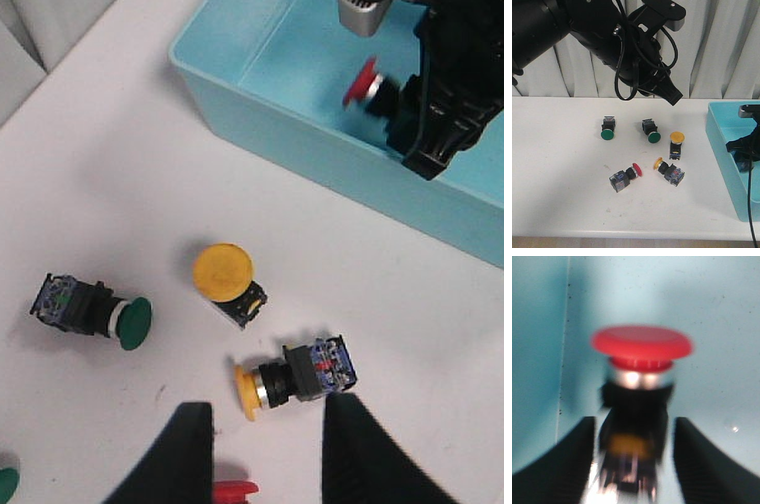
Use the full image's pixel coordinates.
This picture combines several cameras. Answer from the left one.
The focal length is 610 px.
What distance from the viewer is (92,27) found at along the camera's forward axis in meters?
0.560

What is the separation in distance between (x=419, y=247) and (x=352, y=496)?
38.6cm

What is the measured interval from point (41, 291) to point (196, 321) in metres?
0.113

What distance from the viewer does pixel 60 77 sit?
546 mm

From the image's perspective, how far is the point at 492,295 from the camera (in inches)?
16.95

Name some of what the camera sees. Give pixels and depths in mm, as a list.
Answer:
- red button (230, 491): 380 mm
- box (381, 196): 428 mm

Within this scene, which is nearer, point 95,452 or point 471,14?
point 471,14

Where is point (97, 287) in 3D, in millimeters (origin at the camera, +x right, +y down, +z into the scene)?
(-111, 26, 444)

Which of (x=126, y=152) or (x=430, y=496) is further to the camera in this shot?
(x=126, y=152)

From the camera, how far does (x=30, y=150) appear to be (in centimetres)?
52.7

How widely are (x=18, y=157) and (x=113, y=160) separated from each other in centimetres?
8.1

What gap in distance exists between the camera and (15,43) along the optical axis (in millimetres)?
489

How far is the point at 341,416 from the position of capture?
0.093 m

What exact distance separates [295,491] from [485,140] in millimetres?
297

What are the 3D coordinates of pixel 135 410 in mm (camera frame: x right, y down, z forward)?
(-83, 113, 443)

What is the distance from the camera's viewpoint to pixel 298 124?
392mm

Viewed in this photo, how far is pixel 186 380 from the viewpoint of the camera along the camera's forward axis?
0.444 meters

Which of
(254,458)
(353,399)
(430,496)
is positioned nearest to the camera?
(430,496)
